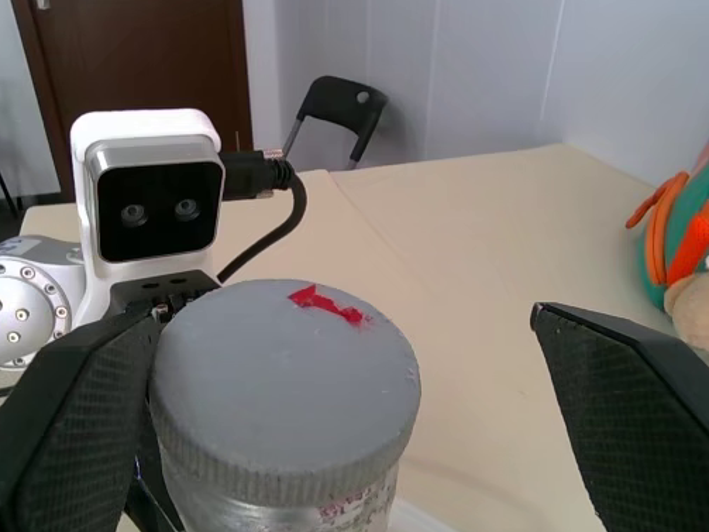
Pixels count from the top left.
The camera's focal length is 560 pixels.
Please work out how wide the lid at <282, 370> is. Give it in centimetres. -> 4.5 centimetres
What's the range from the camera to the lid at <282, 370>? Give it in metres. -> 0.097 metres
